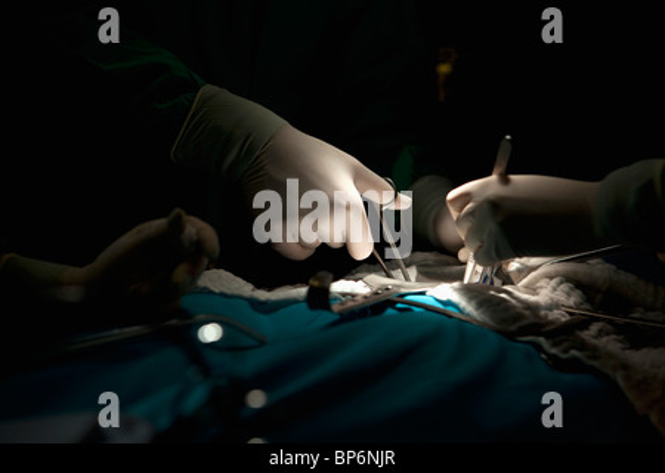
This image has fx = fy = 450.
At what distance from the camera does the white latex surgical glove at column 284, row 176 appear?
~0.447 m
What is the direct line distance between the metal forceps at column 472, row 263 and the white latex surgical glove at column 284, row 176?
~0.199 m
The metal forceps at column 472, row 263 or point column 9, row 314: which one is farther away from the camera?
The metal forceps at column 472, row 263
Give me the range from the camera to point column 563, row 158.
~0.550 m
